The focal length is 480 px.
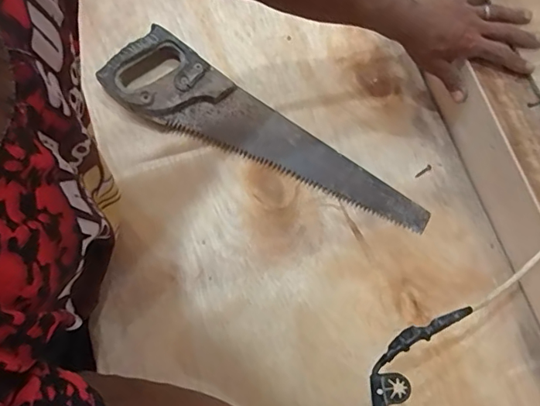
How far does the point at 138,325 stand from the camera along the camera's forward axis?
56.6 cm

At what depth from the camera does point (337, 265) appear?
585 mm

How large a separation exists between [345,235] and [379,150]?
123 mm

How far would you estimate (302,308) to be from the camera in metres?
0.574

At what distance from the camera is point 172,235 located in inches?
23.58

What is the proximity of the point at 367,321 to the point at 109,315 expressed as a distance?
30.6 cm

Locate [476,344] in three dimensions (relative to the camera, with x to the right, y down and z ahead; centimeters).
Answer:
(24.3, 16.6, 56.3)

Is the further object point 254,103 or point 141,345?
point 254,103

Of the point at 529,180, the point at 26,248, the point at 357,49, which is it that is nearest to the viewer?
the point at 26,248

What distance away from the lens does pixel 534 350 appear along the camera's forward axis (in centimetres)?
55.9

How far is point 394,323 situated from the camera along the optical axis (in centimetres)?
56.5

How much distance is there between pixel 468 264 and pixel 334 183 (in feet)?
0.634

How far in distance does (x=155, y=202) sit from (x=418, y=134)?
35.6 centimetres

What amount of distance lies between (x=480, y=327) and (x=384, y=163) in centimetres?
22.9

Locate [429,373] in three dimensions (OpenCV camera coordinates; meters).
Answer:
(0.185, 0.197, 0.552)

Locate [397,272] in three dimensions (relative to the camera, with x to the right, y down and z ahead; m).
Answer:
(0.156, 0.085, 0.586)

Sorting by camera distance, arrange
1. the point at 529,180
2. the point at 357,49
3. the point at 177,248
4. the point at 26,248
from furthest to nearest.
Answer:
the point at 357,49
the point at 177,248
the point at 529,180
the point at 26,248

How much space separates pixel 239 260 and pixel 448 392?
28.6 cm

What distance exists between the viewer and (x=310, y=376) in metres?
0.550

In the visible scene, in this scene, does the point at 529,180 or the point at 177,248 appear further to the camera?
the point at 177,248

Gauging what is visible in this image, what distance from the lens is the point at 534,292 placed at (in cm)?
56.1

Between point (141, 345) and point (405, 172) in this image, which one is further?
point (405, 172)

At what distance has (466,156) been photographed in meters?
0.611
